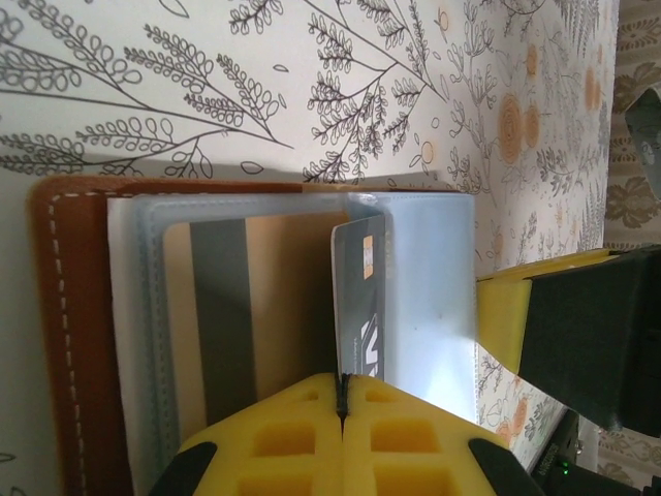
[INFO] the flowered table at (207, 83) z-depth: 8.8 centimeters
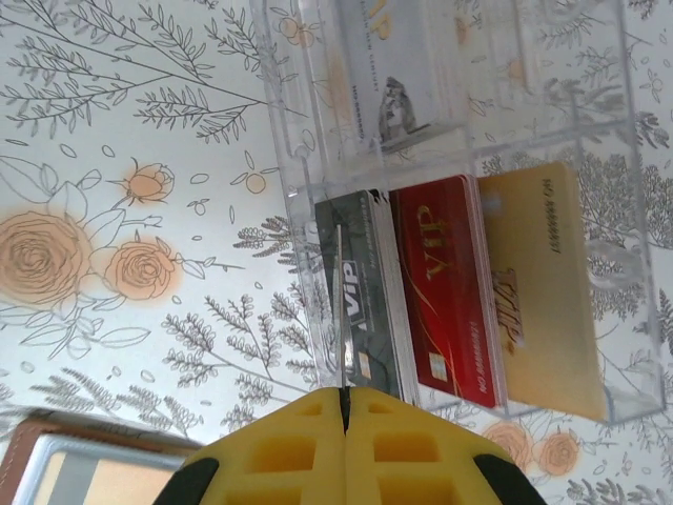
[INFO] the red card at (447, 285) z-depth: 15.5 centimeters
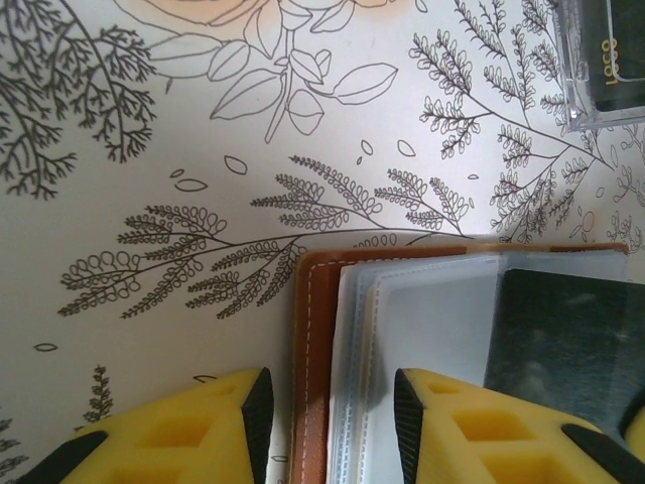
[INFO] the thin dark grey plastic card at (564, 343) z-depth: 11.0 centimeters
